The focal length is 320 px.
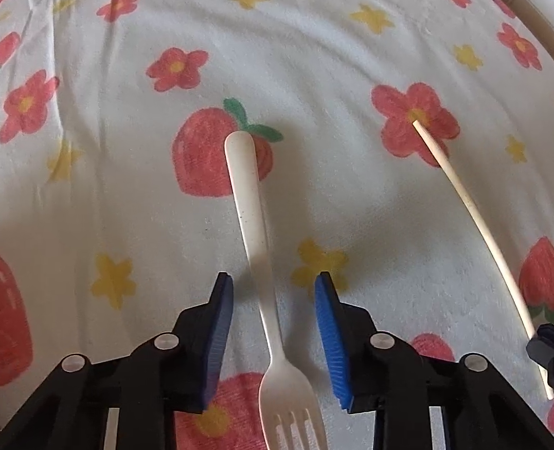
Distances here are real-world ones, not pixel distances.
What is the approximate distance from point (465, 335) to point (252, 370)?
103 millimetres

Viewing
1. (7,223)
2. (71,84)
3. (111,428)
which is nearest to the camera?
(111,428)

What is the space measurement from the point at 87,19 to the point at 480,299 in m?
0.31

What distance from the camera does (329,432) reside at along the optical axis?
0.12 meters

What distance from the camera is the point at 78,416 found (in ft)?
0.17

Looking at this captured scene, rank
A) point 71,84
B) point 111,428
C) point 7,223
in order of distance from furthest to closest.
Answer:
point 71,84 → point 7,223 → point 111,428

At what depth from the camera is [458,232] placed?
0.14 m

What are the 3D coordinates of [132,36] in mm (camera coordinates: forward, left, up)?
(163, 94, 120)

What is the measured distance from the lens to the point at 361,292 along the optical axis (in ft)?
0.44

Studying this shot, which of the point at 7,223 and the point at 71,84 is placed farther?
the point at 71,84

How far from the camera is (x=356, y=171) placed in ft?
0.48

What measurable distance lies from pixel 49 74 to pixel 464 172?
0.27 metres

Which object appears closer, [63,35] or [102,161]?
[102,161]

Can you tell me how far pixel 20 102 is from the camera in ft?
0.49

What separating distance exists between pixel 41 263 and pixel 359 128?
0.18 meters

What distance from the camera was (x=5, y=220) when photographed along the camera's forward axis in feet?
0.43

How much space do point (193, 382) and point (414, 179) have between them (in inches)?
5.26

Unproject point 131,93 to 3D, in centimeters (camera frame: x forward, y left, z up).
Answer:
(15.2, 8.1, 7.2)

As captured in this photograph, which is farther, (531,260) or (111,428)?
(531,260)

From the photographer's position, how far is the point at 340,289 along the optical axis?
0.13 meters

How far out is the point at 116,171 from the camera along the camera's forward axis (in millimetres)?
141

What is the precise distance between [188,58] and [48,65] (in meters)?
0.11

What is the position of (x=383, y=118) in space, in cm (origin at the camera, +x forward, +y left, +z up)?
(15.4, -5.7, 5.6)
